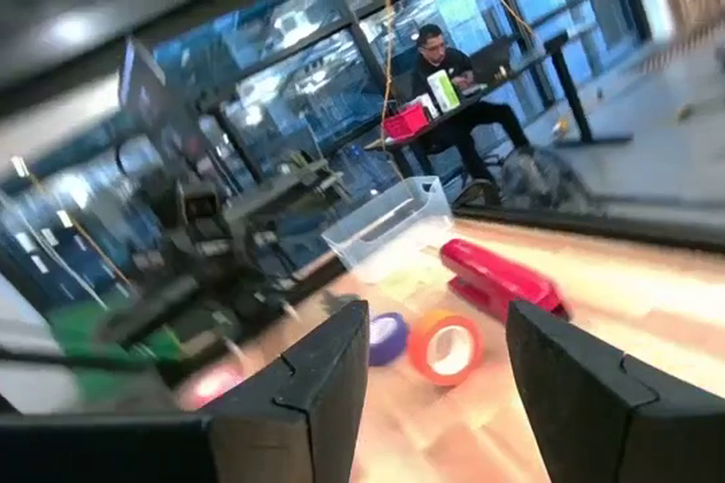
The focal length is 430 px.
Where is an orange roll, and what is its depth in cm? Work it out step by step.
Location: (446, 337)
Edge pixels: (419, 372), (470, 321)
Apparent size = sqrt((470 - 419)**2 + (372 - 321)**2) = 72 px
Physical size ~ 6.2 cm
Distance from the camera = focal length * physical size / apparent size = 430 * 6.2 / 72 = 37.0 cm
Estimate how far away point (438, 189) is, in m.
0.697
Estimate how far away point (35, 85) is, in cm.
321.7
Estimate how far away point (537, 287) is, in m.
0.365
